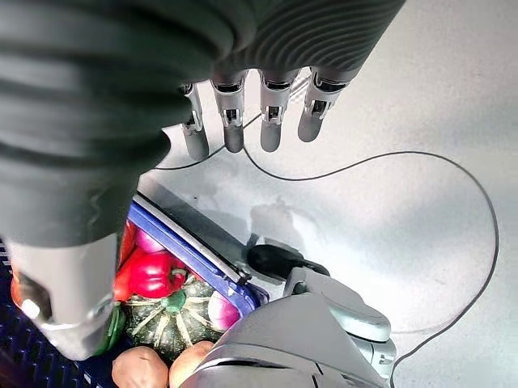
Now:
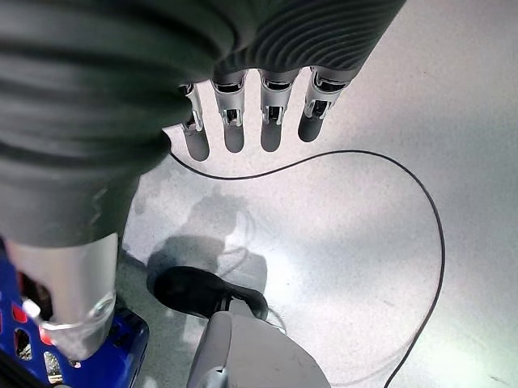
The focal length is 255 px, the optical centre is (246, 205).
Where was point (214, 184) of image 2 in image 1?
[285, 184]
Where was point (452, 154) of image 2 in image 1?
[508, 149]
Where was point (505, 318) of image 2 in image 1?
out of view
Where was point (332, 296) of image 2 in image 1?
[386, 274]
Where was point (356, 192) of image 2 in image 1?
[409, 187]
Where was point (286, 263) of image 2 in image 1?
[345, 246]
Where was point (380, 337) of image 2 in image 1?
[431, 311]
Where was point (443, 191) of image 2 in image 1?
[497, 184]
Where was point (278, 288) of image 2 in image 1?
[339, 266]
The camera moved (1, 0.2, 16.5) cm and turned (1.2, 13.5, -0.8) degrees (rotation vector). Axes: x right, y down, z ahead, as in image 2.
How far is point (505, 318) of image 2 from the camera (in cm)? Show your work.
In image 1: out of view, so can't triangulate
Depth ≈ 53.8 cm
